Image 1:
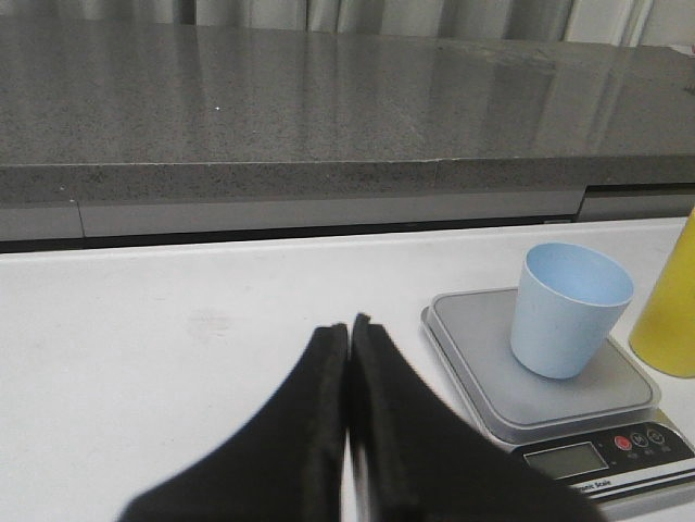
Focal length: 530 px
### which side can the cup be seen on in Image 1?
right

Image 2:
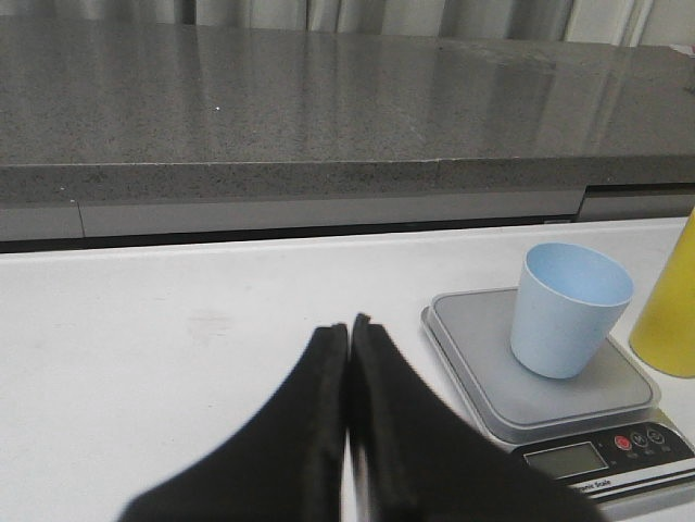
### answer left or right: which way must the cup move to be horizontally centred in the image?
left

